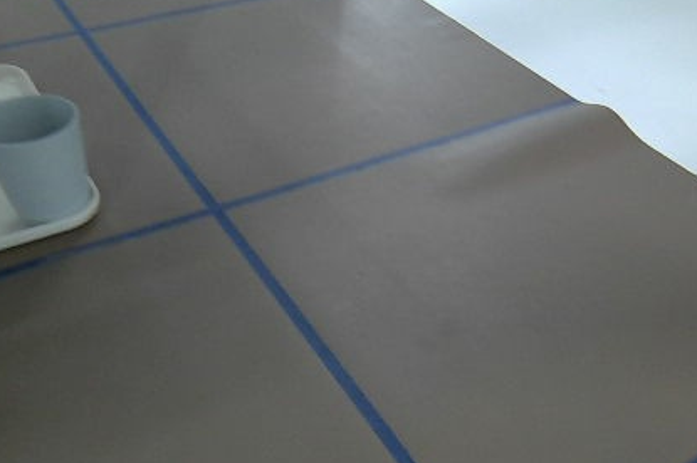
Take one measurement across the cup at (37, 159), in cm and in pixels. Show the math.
Physical span: about 9.7 cm
Edges: (16, 97), (57, 218)
Span in the image = sqrt((57 - 16)^2 + (218 - 97)^2) = 128 px
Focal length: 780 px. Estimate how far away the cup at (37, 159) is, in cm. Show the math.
Depth = focal length * physical span / span in the image = 780 * 9.7 / 128 = 59.1 cm
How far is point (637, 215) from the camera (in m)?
0.664
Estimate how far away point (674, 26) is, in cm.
121.2
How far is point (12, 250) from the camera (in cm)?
60.9
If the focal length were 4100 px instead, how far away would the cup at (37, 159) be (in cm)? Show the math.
Depth = focal length * physical span / span in the image = 4100 * 9.7 / 128 = 310.7 cm
